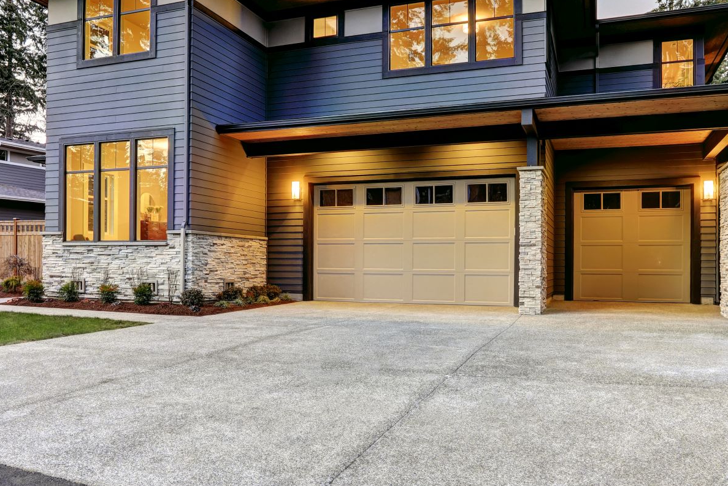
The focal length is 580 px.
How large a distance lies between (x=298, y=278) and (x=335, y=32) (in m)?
4.89

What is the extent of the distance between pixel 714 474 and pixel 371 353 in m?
3.42

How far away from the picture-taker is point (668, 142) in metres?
10.2

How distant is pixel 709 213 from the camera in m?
10.8

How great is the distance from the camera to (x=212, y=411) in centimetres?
388

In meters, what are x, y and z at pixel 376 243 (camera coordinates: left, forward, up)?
(-0.25, 11.19, 0.00)

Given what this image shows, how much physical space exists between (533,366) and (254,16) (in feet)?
28.8

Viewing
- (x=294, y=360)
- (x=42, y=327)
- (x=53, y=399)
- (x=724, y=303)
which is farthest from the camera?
(x=724, y=303)

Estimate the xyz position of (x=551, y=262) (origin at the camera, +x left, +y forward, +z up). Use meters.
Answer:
(-3.62, 11.31, -0.35)

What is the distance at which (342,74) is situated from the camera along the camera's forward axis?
35.5 ft

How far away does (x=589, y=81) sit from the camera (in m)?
11.8

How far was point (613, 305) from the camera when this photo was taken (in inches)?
418

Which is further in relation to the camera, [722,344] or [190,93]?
[190,93]

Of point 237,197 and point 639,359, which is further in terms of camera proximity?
point 237,197

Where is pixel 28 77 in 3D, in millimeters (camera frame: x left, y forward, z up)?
(15761, 26193, 7802)

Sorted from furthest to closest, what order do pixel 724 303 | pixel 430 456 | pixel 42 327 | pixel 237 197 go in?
pixel 237 197 → pixel 724 303 → pixel 42 327 → pixel 430 456

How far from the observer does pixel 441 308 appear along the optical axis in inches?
405

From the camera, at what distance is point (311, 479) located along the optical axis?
2.81 metres

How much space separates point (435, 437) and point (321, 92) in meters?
8.69

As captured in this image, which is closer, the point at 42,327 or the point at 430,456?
the point at 430,456

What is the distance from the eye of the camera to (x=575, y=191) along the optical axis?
1163 centimetres

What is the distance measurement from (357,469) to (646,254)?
10.1 m

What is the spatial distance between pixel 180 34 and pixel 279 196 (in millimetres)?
3707
